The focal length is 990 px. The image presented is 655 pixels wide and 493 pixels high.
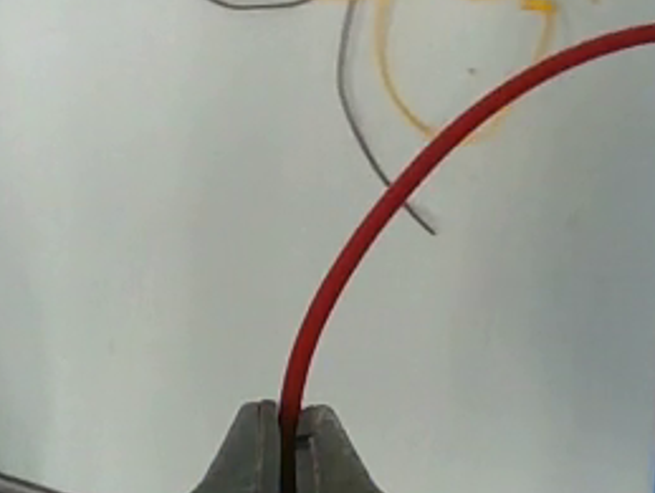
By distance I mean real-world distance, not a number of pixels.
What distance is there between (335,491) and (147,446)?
468mm

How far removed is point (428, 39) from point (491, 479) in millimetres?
198

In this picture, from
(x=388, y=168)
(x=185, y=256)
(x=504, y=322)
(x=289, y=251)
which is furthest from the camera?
(x=185, y=256)

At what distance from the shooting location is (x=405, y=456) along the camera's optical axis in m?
0.459

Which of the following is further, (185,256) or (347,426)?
(185,256)

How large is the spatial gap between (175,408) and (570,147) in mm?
257

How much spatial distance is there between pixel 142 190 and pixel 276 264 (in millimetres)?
102

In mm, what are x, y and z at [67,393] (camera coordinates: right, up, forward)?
(-158, -89, 590)

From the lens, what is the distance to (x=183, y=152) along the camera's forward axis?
0.537m

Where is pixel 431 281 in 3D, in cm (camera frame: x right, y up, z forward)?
(4.7, -1.7, 45.2)

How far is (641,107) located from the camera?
15.73 inches

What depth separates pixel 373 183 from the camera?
0.470 meters

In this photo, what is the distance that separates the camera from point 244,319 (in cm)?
51.3

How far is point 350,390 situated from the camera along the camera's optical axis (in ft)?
1.565

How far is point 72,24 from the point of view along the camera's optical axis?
58.4 centimetres

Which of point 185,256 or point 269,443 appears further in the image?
point 185,256

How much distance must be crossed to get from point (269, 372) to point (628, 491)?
0.188m

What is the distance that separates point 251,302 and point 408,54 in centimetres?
14.8

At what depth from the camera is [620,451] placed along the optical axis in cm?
40.3

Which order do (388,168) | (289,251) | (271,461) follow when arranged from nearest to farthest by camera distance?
(271,461) → (388,168) → (289,251)

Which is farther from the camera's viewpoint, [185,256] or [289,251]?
[185,256]

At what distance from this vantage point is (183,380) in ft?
1.764

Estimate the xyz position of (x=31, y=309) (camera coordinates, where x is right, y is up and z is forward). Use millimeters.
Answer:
(-184, -40, 608)
